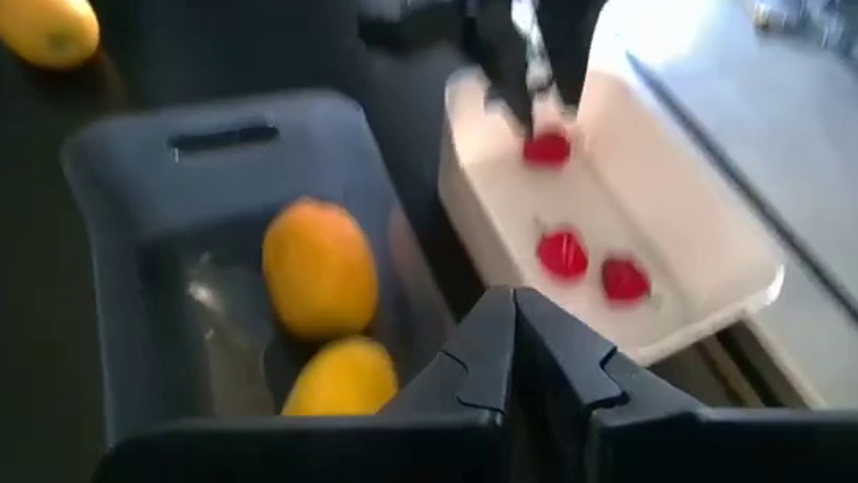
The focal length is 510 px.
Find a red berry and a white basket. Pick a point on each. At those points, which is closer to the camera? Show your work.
Red berry: at (625, 277), depth ≈ 32.8 cm
White basket: at (649, 204), depth ≈ 36.1 cm
Compare the depths: 32.8 < 36.1
Closer: red berry
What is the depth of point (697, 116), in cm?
192.8
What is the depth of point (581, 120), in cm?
39.0
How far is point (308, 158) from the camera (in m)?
0.306
